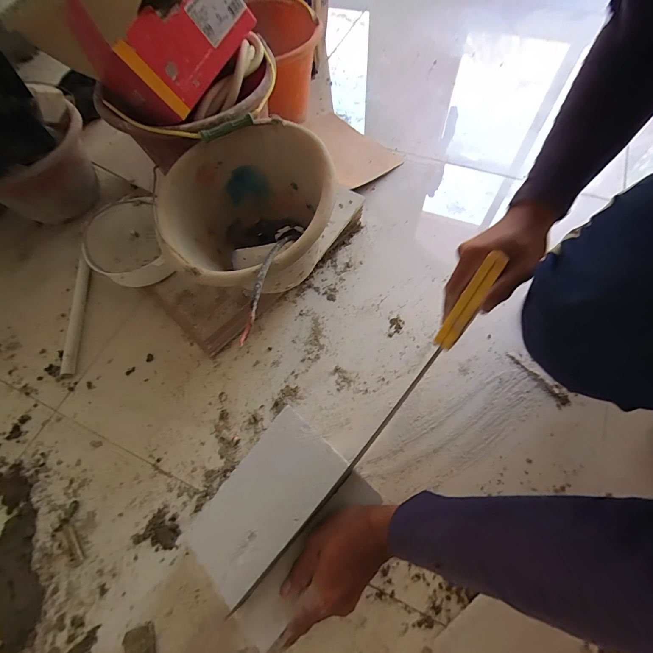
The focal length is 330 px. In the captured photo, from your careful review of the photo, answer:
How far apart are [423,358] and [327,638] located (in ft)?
1.278

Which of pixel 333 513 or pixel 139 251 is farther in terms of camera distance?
pixel 139 251

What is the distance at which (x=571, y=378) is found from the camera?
271mm

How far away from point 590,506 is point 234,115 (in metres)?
0.579

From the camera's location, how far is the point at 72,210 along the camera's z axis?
70.6 cm

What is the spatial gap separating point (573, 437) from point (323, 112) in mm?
875

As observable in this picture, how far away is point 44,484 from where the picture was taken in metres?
0.484

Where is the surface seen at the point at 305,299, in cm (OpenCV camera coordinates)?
(-3.8, -5.0, 60.3)

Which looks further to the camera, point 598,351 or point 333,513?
point 333,513

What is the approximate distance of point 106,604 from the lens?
1.371ft

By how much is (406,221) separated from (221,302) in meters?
0.400

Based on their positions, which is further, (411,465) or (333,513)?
(411,465)

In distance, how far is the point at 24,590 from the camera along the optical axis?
0.420m

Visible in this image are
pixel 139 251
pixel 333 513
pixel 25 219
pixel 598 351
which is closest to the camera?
pixel 598 351

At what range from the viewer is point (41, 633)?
16.04 inches

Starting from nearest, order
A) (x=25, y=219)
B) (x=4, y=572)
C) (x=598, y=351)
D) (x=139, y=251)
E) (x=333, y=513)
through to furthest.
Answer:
(x=598, y=351)
(x=333, y=513)
(x=4, y=572)
(x=139, y=251)
(x=25, y=219)

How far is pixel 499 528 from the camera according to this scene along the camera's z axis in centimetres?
25.3

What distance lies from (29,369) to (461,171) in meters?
0.927

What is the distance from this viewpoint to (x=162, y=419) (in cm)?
51.9

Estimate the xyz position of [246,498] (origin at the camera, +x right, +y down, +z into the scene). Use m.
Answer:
(-0.099, 0.212, 0.402)

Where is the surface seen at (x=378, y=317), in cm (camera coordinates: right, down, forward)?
(9.3, -1.5, 57.8)

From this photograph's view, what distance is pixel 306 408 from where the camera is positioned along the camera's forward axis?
51.6 cm

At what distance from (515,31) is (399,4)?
1.460 ft
